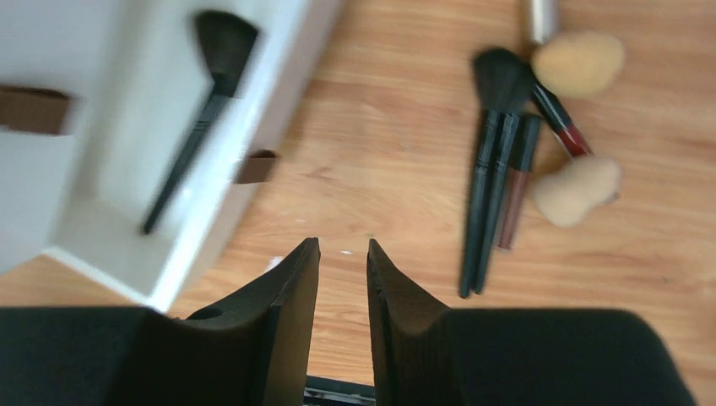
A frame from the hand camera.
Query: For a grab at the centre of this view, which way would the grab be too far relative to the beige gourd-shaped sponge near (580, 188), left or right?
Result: left
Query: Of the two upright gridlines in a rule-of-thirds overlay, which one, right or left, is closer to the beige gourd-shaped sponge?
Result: right
